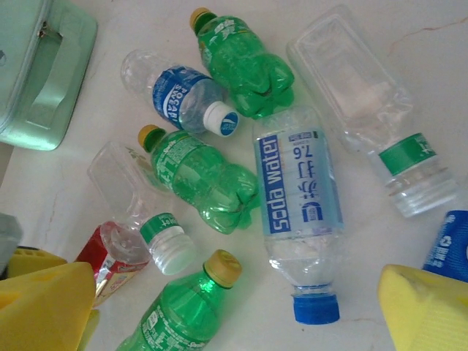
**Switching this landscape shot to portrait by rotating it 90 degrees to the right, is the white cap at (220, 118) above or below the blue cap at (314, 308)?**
above

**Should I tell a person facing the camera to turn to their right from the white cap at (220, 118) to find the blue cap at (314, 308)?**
no

